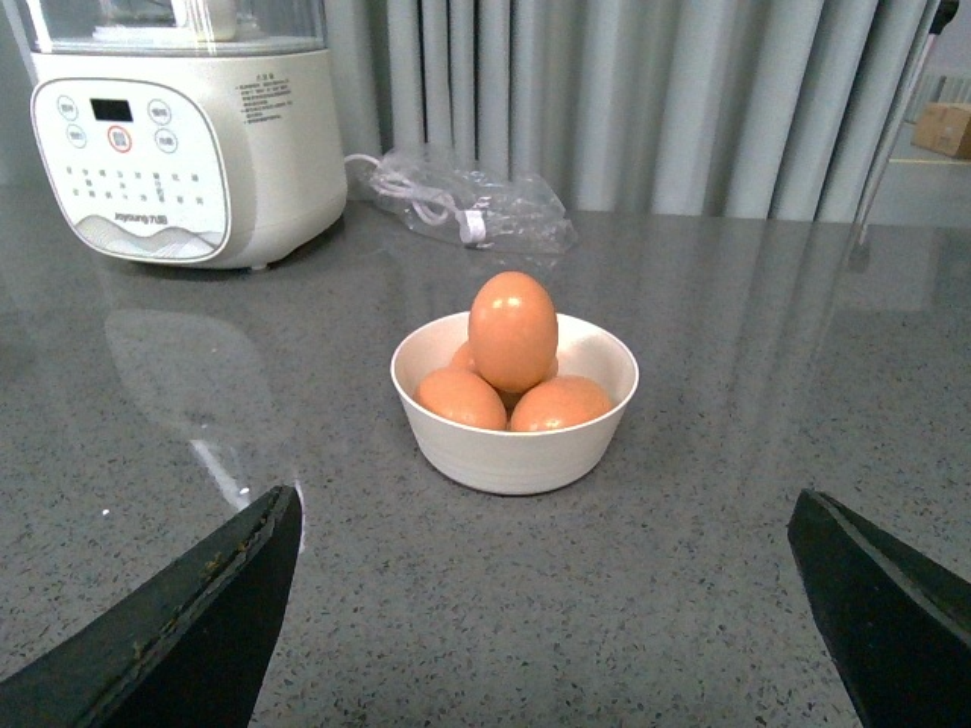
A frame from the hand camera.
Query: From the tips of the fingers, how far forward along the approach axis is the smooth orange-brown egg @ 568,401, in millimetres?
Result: 151 millimetres
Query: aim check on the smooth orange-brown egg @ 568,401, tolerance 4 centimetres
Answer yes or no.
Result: no
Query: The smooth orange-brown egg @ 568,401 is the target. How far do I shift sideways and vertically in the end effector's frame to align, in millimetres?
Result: 28 millimetres right, 77 millimetres down
